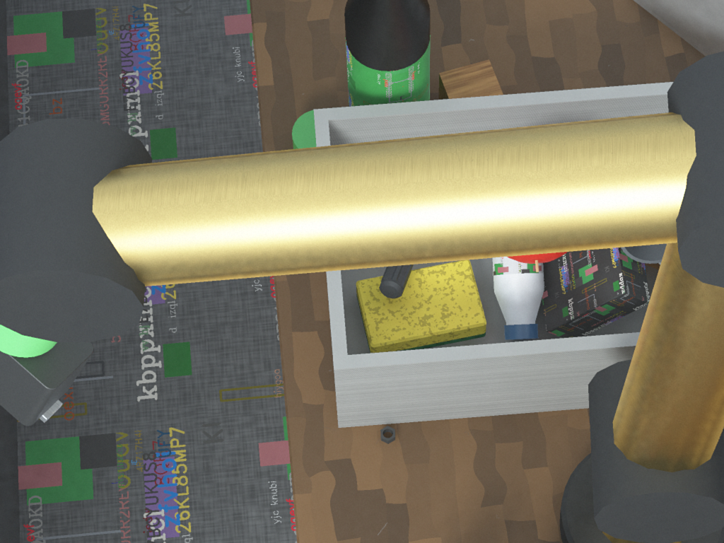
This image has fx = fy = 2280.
true distance the sponge at [423, 310] to the nut at [387, 430]: 11 centimeters.
true distance the surface at [427, 285] to the surface at [630, 505]: 36 centimeters.
true distance the surface at [414, 307] to the surface at [188, 486]: 77 centimeters.
true distance the surface at [515, 283] to the surface at [157, 263]: 58 centimeters.
greater camera distance (the surface at [157, 263], the nut at [387, 430]): The nut at [387, 430].
relative depth the surface at [188, 486] wrt the surface at [377, 361]: 81 centimeters.
depth of the surface at [515, 283]: 203 centimeters.
